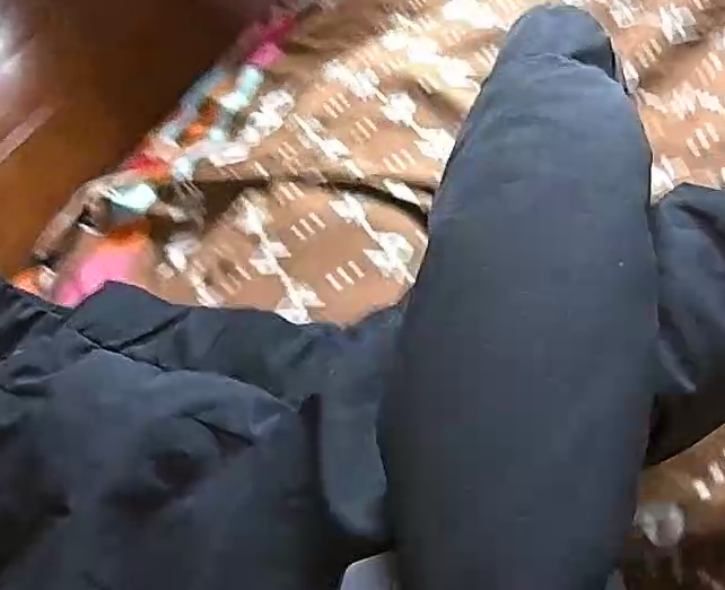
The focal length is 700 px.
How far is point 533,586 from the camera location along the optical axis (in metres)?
0.08

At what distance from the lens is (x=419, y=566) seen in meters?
0.09

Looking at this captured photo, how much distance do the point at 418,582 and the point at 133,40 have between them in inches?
60.82

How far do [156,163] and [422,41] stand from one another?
515 millimetres

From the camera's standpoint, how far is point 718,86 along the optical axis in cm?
40.4

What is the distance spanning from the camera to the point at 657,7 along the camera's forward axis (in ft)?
1.66

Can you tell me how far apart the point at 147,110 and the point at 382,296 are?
113.9 cm

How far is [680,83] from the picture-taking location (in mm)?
444

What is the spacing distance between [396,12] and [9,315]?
0.75 metres

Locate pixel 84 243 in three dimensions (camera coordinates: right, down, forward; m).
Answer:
(-0.397, -0.074, 0.940)

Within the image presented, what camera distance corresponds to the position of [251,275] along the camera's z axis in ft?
1.82

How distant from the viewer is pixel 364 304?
1.522ft

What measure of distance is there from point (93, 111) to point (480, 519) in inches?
55.26

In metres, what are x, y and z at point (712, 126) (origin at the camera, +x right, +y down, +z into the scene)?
(0.208, -0.105, 0.379)

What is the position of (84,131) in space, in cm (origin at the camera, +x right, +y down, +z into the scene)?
(-55.7, -32.2, 128.9)

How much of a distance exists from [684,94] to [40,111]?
3.863ft

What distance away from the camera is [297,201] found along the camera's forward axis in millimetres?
607

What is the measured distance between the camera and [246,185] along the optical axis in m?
0.69
